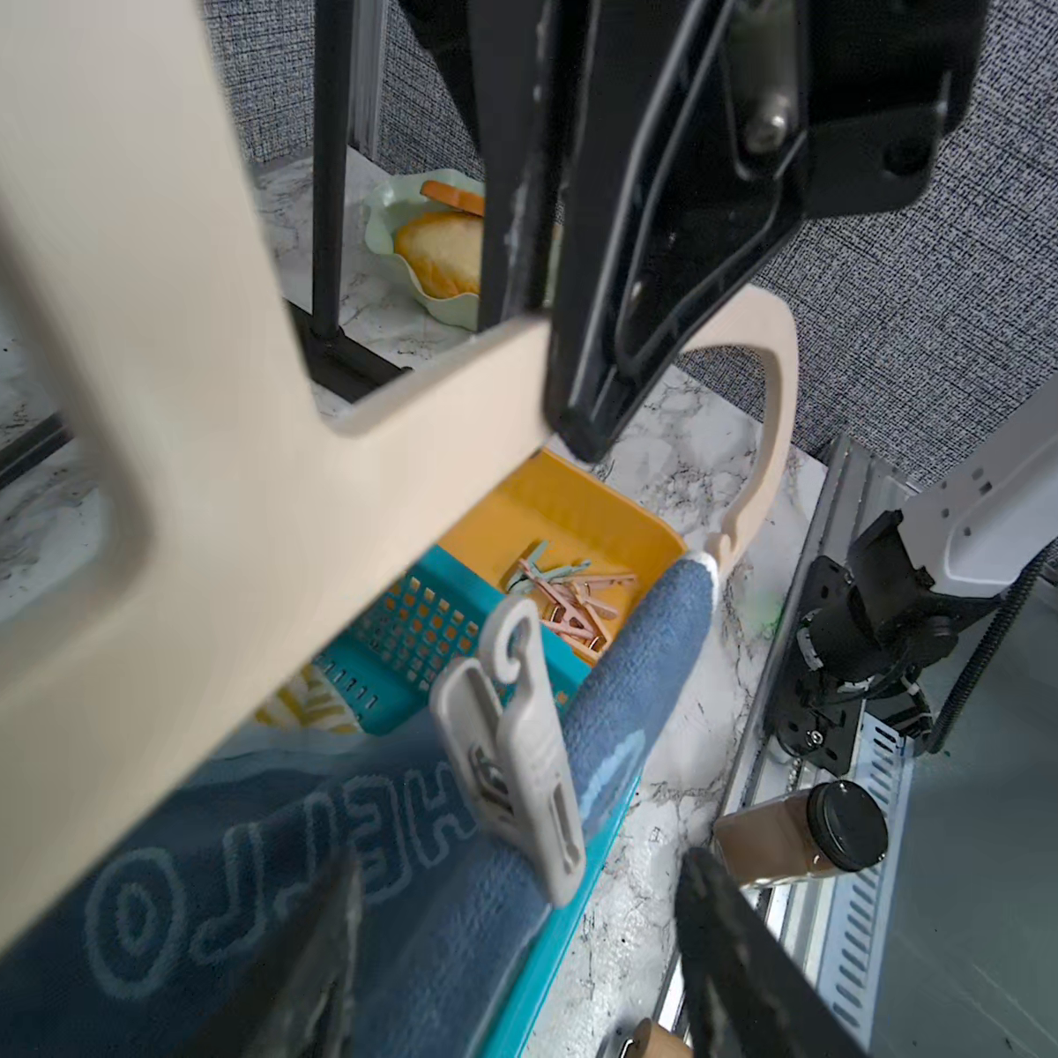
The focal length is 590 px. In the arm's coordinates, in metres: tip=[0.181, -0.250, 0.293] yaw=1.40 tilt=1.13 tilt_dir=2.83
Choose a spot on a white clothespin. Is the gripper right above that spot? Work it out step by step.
White clothespin: pixel (517, 761)
Where the gripper would land: (487, 889)
Offset right in the image ≈ -0.001 m
Offset up in the image ≈ 0.013 m
Image right, in the arm's axes = (cos(yaw), sin(yaw)) = (cos(1.40), sin(1.40)) = (0.170, 0.985)
Image up, in the arm's axes = (-sin(yaw), cos(yaw)) = (-0.985, 0.170)
Move = offset right × image right + offset up × image up = -0.001 × (0.170, 0.985) + 0.013 × (-0.985, 0.170) = (-0.013, 0.001) m
Target = tip + move = (0.181, -0.250) + (-0.013, 0.001) = (0.168, -0.249) m
Distance to move = √((-0.013)² + 0.001²) = 0.013 m
Lined up (within 0.02 m)? 0.013 < 0.02, so yes
